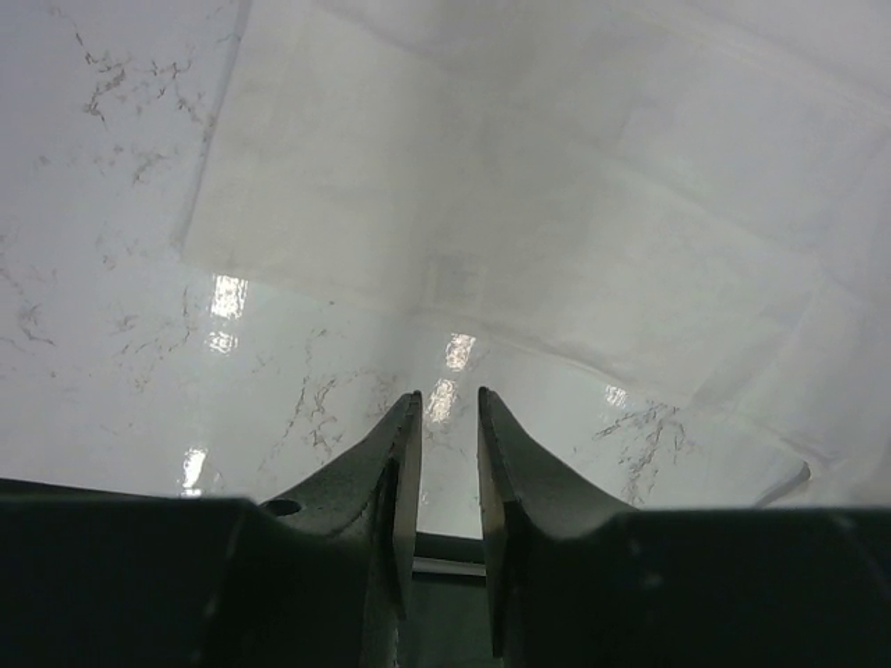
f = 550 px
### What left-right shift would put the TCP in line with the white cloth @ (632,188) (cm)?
Right by 9.2 cm.

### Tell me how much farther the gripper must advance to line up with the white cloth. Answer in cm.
15.1 cm.

